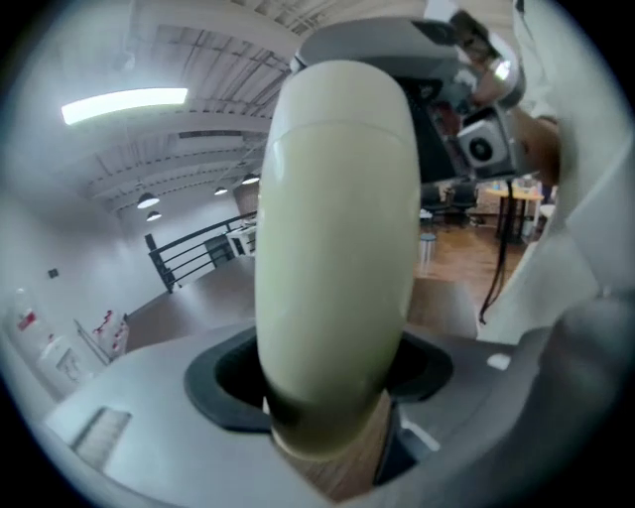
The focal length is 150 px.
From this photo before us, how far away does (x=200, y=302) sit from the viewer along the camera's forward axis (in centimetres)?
51.5

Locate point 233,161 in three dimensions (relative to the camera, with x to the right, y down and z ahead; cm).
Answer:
(-250.5, -256.4, 366.0)

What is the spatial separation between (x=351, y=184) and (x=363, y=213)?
12 mm

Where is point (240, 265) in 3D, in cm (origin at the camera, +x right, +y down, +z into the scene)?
(-45.1, 9.6, 79.6)

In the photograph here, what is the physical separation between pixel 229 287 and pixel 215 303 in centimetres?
10.8

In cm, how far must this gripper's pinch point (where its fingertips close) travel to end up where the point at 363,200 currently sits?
9.2

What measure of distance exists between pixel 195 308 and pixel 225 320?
222 millimetres

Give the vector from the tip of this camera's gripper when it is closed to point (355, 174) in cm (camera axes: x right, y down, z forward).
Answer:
(0.5, -8.1, -5.9)

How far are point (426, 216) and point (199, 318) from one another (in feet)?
11.182

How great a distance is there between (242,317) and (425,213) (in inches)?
128.79

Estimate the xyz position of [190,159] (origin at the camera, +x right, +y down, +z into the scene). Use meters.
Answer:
(-3.135, -2.191, 2.650)

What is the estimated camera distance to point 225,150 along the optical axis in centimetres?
330.2

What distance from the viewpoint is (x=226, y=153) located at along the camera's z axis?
3.368m

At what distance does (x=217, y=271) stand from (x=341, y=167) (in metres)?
0.980

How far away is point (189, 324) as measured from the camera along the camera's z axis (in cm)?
38.6

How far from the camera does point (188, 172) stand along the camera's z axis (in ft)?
11.560

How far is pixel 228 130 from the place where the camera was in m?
2.215

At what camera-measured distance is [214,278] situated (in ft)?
2.337

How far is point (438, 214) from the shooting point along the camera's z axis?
2.691 meters

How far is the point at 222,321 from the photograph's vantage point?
0.394m
